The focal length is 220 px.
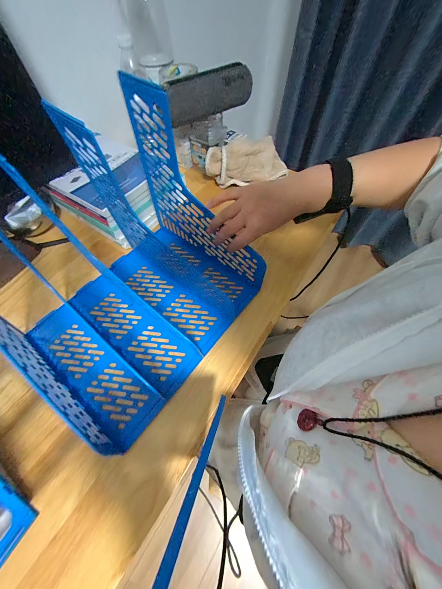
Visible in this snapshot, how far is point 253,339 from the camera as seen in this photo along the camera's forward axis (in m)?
0.366

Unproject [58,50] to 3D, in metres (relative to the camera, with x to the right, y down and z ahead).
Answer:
(-0.442, -0.658, 0.596)

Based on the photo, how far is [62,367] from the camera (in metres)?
0.333

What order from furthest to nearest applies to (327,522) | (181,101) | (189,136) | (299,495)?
(189,136) > (181,101) > (299,495) > (327,522)

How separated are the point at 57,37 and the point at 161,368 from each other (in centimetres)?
87.5

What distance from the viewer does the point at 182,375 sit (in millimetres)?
332

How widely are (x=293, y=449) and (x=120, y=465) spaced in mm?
226

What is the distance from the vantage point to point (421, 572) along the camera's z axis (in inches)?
4.30

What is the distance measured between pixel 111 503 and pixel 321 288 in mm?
1277

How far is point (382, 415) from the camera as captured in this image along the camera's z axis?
0.514 ft

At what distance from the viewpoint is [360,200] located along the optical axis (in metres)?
0.311

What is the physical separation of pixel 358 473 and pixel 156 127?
409 mm

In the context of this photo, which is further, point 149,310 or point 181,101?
point 181,101

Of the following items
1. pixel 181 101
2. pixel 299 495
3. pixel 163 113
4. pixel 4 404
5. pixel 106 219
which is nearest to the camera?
pixel 299 495

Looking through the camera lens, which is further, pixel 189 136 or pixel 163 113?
pixel 189 136

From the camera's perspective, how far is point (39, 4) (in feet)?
1.717

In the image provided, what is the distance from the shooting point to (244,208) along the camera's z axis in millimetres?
304

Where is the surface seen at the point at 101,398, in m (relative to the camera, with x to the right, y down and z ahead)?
(-0.177, 0.154, 0.311)

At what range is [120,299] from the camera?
39.3 centimetres

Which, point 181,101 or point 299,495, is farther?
point 181,101

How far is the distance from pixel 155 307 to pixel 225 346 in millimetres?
142

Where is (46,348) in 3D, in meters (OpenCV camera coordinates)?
(-0.286, 0.089, 0.346)

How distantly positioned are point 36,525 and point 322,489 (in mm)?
326
